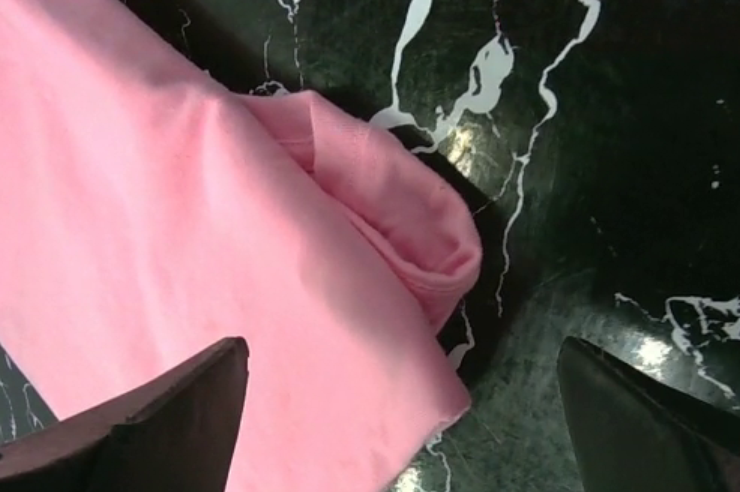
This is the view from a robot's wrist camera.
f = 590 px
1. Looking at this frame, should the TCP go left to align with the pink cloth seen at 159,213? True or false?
True.
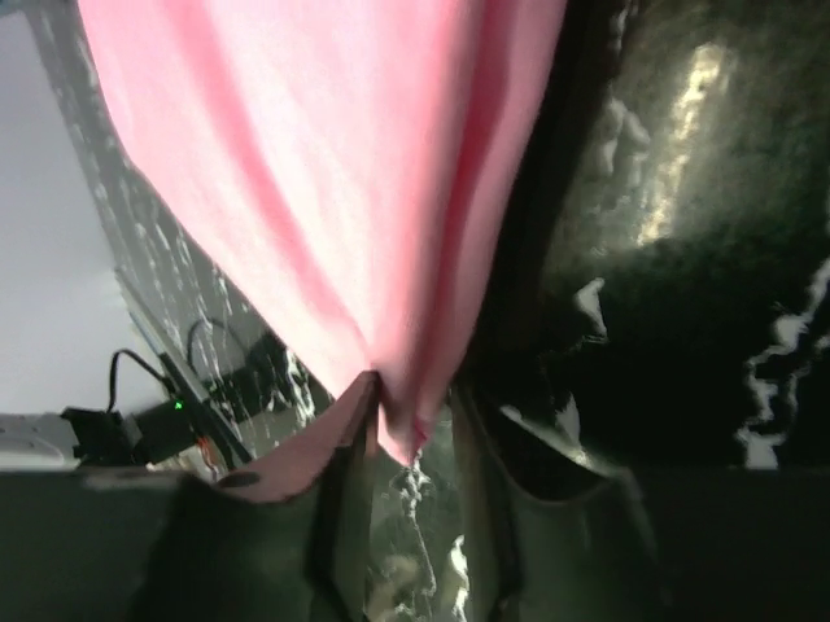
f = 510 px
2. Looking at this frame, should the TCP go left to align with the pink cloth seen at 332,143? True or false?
True.
